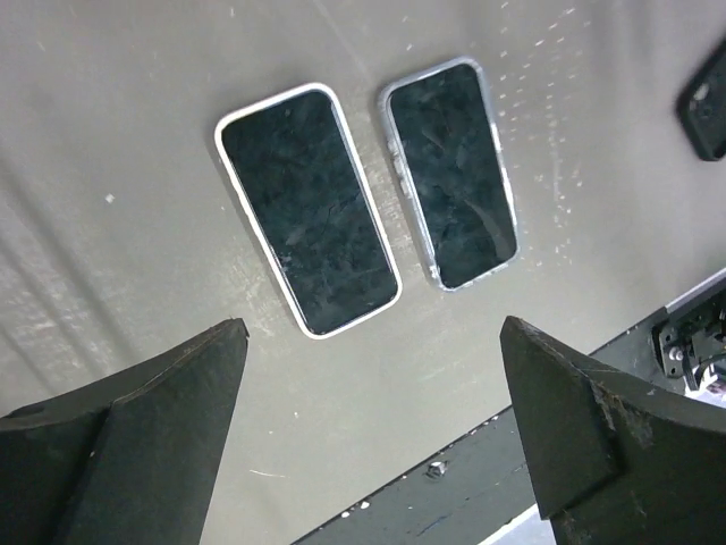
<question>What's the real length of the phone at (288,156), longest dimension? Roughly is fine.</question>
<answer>15cm</answer>
